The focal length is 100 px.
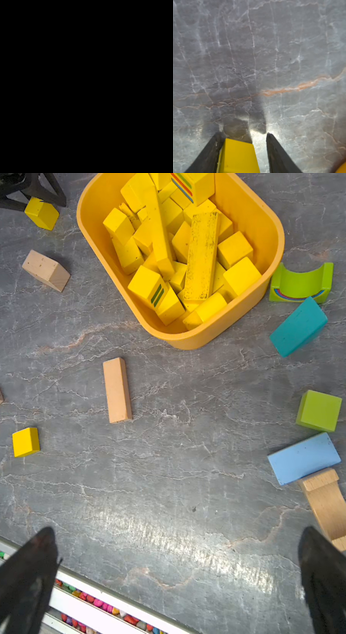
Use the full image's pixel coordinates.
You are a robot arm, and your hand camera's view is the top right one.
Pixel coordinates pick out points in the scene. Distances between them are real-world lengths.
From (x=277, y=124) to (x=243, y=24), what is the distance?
0.093 metres

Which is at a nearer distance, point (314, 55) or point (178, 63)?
point (178, 63)

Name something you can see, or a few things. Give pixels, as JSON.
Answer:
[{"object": "yellow block", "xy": [237, 155]}]

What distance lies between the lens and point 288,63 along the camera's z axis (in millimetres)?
91

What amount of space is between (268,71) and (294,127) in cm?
6.7

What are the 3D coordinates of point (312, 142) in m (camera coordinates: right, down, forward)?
(0.060, 0.062, 0.129)

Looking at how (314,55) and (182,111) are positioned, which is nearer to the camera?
(182,111)

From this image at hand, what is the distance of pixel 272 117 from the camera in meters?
0.102

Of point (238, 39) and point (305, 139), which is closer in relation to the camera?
point (238, 39)

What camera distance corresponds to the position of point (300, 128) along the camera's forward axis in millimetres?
117

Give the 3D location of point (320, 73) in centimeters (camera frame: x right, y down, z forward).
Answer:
(5.5, -1.2, 10.3)

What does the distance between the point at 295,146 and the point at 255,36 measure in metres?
0.121

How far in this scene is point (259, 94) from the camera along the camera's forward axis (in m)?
0.091

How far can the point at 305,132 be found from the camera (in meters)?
0.120

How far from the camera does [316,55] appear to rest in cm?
9.6

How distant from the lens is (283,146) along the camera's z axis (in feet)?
0.386

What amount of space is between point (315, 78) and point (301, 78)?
1.4 centimetres

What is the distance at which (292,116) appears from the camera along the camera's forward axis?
10.9 centimetres
